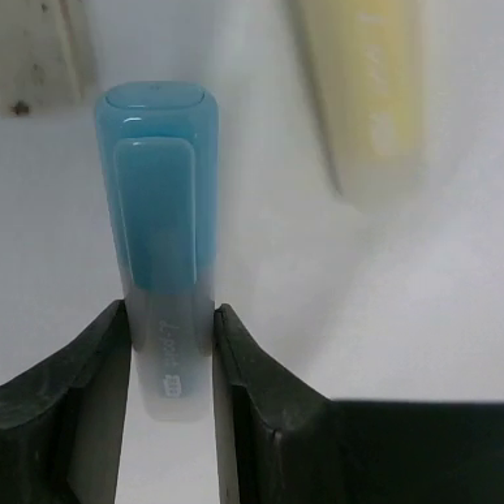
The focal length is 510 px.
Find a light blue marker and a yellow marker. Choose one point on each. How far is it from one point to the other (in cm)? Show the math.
Light blue marker: at (156, 201), depth ≈ 10.1 cm
Yellow marker: at (356, 57), depth ≈ 11.5 cm
Difference across the image ≈ 5.5 cm
Depth difference = 11.5 - 10.1 = 1.4 cm
Total distance = √(difference across the image² + depth difference²) = √(5.5² + 1.4²) = 5.7 cm
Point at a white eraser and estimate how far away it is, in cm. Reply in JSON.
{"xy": [17, 18], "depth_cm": 10.1}
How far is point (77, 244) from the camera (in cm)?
16.0
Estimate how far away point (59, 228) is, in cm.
15.6
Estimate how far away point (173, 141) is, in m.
0.09
